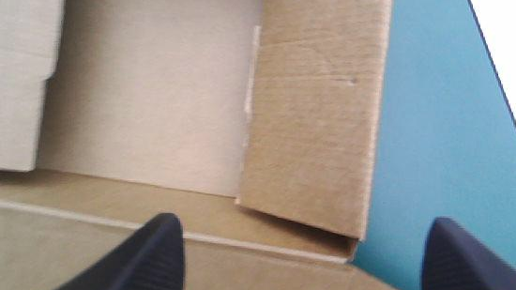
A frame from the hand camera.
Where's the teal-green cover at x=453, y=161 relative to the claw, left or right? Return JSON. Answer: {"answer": "right"}
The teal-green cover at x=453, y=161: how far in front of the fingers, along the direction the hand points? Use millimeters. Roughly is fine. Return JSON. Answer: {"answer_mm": 199}
